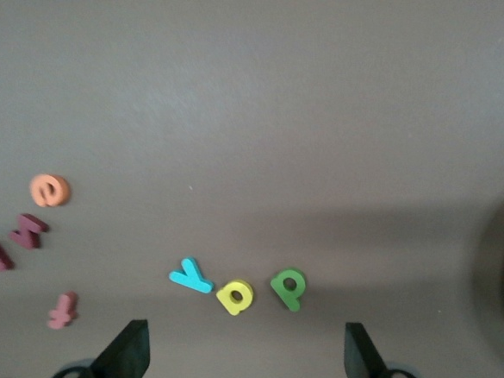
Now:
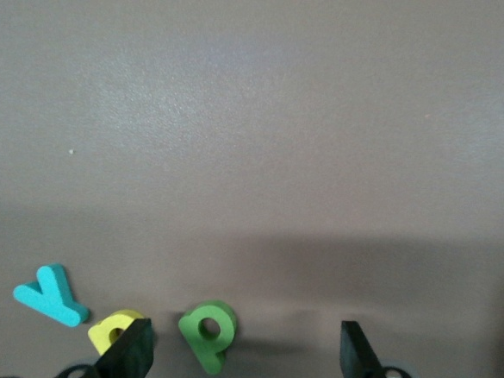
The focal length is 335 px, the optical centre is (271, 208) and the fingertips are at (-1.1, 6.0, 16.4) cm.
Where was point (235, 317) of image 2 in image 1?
[304, 275]
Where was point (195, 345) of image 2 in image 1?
[282, 295]
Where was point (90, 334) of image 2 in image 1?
[217, 296]
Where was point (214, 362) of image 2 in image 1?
[295, 303]
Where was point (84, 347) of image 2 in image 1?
[216, 305]
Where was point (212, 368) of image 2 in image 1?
[294, 308]
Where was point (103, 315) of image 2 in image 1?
[223, 284]
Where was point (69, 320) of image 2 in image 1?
[204, 289]
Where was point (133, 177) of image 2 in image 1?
[227, 184]
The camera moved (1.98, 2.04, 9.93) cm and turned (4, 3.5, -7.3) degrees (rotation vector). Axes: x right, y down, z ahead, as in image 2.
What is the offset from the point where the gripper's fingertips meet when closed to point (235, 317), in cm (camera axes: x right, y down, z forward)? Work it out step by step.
In image 1: (304, 275)
Lens distortion: small
With the camera's turn undone = (304, 275) rotated by (-4, -3.5, 7.3) degrees = (273, 302)
Shift in x = 273 - 235 = 38 px
Pixels from centre = 273 - 271 = 2 px
Depth = (focal length × move right - pixels from centre × move ahead) / shift = (335 × 1.98 - 2 × 9.93) / 38 = (663.3 - 19.86) / 38 = 643.44 / 38 = 16.9 cm
Right of the camera = (x - centre x) × depth / focal length = (235 - 271) × 16.9 / 335 = -1.8 cm
Down from the camera = (y - centre y) × depth / focal length = (317 - 208) × 16.9 / 335 = 5.5 cm
From the fingertips = (right, down, depth) - fingertips = (-1.8, 5.5, 16.9) - (-1.1, 6.0, 16.4) = (-0.7, -0.5, 0.5) cm
Would closing now pinch that exact spot? maybe
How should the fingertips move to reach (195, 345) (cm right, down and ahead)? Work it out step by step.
In image 1: (282, 295)
Lens distortion: small
With the camera's turn undone = (282, 295) rotated by (-4, -3.5, 7.3) degrees = (249, 320)
Shift in x = 249 - 195 = 54 px
Pixels from centre = 249 - 271 = -22 px
Depth = (focal length × move right - pixels from centre × move ahead) / shift = (335 × 1.98 - (-22) × 9.93) / 54 = (663.3 - (-218.46)) / 54 = 881.76 / 54 = 16.3 cm
Right of the camera = (x - centre x) × depth / focal length = (195 - 271) × 16.3 / 335 = -3.7 cm
Down from the camera = (y - centre y) × depth / focal length = (345 - 208) × 16.3 / 335 = 6.7 cm
From the fingertips = (right, down, depth) - fingertips = (-3.7, 6.7, 16.3) - (-1.1, 6.0, 16.4) = (-2.6, 0.7, -0.1) cm
Would closing now pinch that exact spot? maybe
